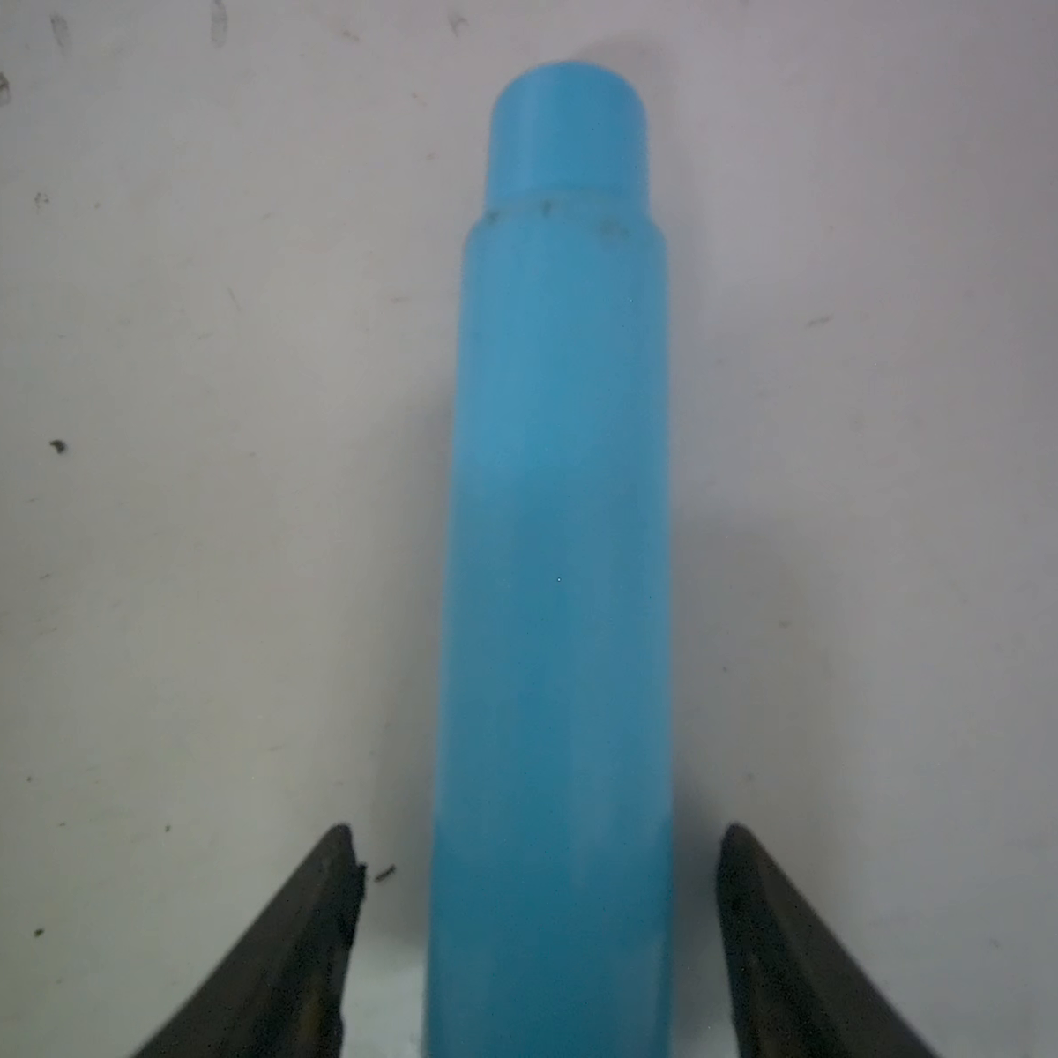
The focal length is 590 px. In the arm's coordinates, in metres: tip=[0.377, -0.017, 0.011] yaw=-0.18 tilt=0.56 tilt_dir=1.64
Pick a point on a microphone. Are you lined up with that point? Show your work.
Microphone: at (557, 460)
Where the gripper would land: (533, 864)
Gap right in the image: about 0.006 m
Gap up in the image: about 0.057 m
Image right, in the arm's axes = (cos(yaw), sin(yaw)) = (cos(-0.18), sin(-0.18)) = (0.984, -0.179)
Image up, in the arm's axes = (-sin(yaw), cos(yaw)) = (0.179, 0.984)
Move = gap right * image right + gap up * image up = 0.006 * (0.984, -0.179) + 0.057 * (0.179, 0.984) = (0.016, 0.055) m
New position = tip + move = (0.377, -0.017) + (0.016, 0.055) = (0.393, 0.038) m
Length of the move = sqrt(0.016^2 + 0.055^2) = 0.057 m
Lined up (within 0.02 m)? 0.057 >= 0.02, so no
